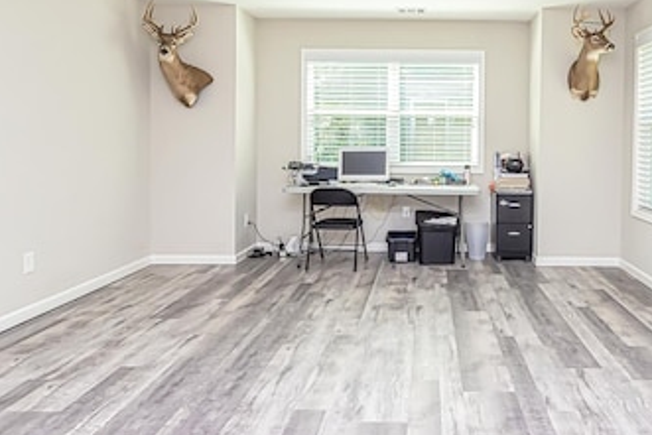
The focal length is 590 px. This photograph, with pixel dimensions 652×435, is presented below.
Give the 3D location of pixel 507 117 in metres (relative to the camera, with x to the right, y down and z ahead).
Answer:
(1.86, -1.03, 5.72)

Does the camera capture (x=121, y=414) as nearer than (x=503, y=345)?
Yes

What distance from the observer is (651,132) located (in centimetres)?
443

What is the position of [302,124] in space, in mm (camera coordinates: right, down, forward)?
(-214, -967, 6131)

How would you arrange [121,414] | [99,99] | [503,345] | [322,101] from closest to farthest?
[121,414]
[503,345]
[99,99]
[322,101]

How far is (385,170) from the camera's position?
5.82 meters

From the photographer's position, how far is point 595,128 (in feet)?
16.4

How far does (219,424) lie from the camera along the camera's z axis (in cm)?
261

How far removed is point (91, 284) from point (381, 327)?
2383 millimetres

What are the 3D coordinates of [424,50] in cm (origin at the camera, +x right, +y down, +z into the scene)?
(101, -171, 576)

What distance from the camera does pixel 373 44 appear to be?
586 cm

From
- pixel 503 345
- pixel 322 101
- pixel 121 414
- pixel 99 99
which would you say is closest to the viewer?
pixel 121 414

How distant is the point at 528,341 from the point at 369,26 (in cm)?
373

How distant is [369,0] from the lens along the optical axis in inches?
193

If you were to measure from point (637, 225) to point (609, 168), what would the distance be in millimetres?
650

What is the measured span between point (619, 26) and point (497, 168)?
1767 millimetres

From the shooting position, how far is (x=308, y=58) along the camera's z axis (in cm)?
601

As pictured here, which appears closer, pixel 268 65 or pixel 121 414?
pixel 121 414

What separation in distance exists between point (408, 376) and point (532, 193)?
2975 millimetres

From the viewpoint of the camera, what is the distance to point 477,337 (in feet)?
11.3

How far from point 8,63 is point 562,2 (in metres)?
4.06

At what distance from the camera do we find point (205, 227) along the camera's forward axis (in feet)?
18.9

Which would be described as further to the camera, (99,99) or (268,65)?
(268,65)
